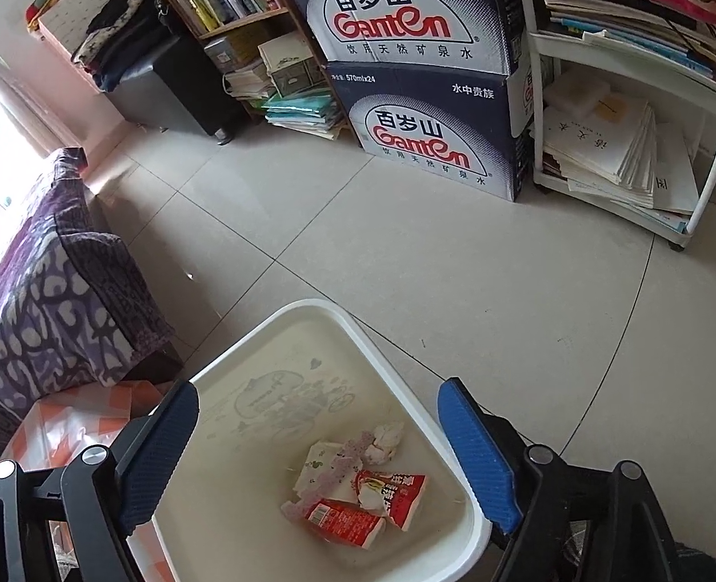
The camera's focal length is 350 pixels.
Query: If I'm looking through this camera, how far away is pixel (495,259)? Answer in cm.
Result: ~52.3 cm.
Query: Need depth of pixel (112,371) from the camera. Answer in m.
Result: ~0.398 m.
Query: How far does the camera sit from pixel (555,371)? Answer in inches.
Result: ~16.2 in.
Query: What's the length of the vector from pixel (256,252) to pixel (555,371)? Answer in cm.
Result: ~59.2 cm.
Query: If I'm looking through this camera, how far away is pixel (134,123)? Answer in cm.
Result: ~176.0 cm.
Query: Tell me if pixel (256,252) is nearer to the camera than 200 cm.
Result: Yep.
